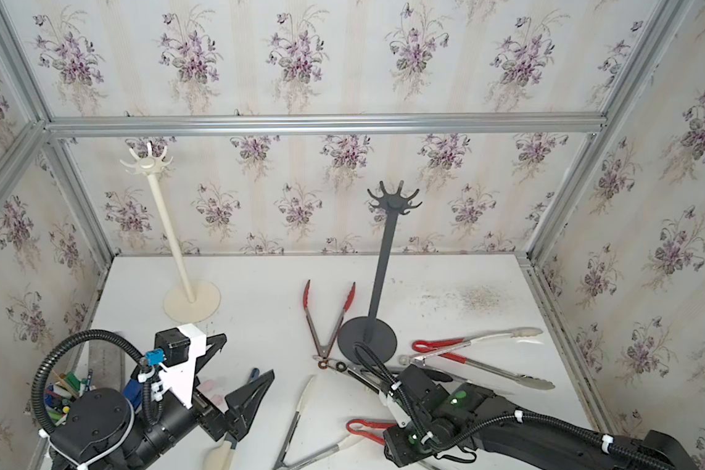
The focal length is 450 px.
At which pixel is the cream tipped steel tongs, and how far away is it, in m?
(280, 467), 0.851 m
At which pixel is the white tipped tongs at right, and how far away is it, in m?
(515, 334), 1.067 m
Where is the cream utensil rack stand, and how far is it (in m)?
(189, 303), 1.118 m
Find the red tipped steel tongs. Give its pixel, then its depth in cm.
(323, 350), 102.4 cm
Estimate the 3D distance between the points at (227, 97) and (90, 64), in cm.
26.9
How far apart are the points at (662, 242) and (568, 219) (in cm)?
30.2
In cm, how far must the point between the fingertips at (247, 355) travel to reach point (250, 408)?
7.3
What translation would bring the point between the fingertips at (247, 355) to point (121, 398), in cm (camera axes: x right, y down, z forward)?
-10.3, 2.3, -14.9
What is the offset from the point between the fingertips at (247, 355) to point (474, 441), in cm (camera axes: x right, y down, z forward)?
29.9, 11.4, 0.2
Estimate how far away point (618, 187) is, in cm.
97.9
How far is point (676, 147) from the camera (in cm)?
83.0
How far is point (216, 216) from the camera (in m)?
1.183
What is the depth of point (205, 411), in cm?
50.1
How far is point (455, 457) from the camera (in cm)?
68.4
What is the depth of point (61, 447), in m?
0.415
